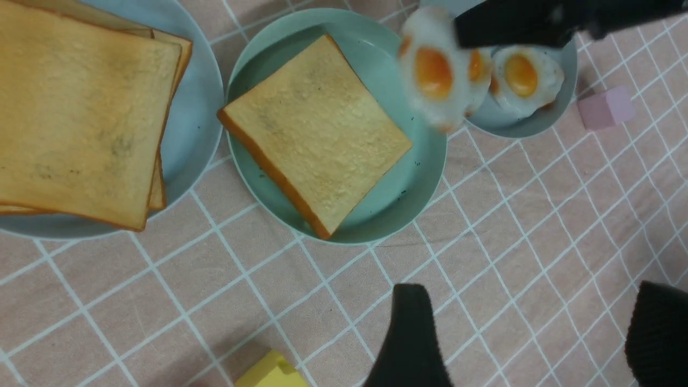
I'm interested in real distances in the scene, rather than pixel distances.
Euclidean pixel 361,94–pixel 603,316: 34 cm
pixel 43,114 z-depth: 27 cm
pixel 98,272 depth: 32 cm
distance camera to pixel 361,94: 36 cm
deeper of pixel 603,316 and pixel 217,214: Pixel 603,316
pixel 201,183 depth from viewpoint: 35 cm
